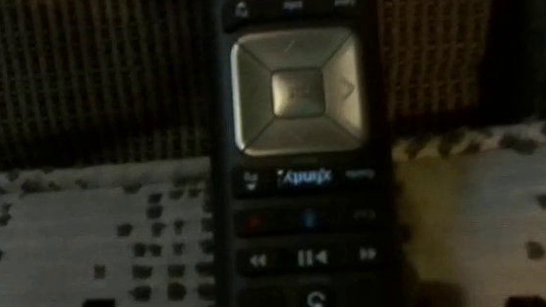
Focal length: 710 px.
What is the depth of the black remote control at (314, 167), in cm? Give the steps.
Physical size ≈ 4.3 cm
Opposite edges: (215, 174), (391, 163)
Apparent size = √((391 - 215)² + (174 - 163)²) = 176 px
Distance from the camera = focal length · physical size / apparent size = 710 · 4.3 / 176 = 17.3 cm
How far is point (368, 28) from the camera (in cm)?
18.2
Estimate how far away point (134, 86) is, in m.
0.24
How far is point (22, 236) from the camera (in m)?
0.21
